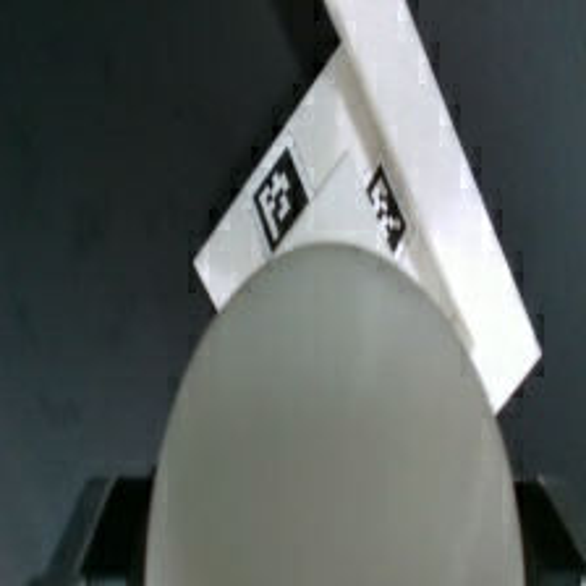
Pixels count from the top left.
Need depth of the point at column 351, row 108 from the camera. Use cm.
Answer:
17.4 cm
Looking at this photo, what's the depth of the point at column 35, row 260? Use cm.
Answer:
20.2 cm
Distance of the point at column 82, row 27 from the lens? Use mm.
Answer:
185 mm
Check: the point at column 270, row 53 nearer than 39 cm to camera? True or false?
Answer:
true
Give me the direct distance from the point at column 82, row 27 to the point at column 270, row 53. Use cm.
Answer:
8.4 cm
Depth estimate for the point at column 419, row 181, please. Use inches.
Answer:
6.4 in
